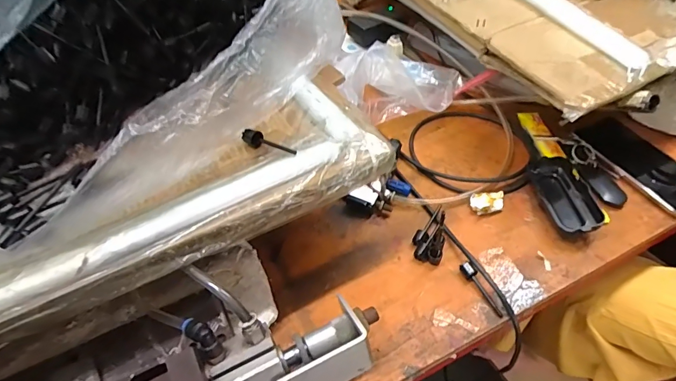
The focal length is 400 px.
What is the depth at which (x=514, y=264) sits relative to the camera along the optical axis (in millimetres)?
431

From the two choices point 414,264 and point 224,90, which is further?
point 414,264

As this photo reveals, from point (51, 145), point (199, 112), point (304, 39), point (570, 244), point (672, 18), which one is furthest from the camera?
point (672, 18)

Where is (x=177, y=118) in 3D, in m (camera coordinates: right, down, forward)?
(-0.118, -0.053, 0.298)

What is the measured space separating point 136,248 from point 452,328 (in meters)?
0.293

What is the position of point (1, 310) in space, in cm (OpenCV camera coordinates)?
(-22.8, 8.2, 27.5)

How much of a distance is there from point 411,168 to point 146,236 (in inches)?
13.39

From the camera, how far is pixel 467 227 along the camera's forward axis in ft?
1.521

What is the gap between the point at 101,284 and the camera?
0.295m

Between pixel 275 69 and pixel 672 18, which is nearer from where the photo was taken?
pixel 275 69

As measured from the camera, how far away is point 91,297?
0.295 meters

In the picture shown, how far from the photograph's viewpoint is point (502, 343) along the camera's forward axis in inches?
26.15

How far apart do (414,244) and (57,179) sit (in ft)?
1.162

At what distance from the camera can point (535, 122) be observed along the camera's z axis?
563 millimetres

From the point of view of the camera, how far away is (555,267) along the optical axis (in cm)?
42.2

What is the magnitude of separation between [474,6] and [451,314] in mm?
409

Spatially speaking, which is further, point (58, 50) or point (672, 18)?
point (672, 18)

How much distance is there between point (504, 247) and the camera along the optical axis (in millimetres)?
445

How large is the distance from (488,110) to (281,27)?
0.396m

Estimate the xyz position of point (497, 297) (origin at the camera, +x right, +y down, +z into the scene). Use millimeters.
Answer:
(165, 111, 404)

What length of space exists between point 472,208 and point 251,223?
277 mm

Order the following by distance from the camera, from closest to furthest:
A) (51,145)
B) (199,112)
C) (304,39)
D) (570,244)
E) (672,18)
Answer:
(199,112) → (304,39) → (51,145) → (570,244) → (672,18)

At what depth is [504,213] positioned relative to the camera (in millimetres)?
472
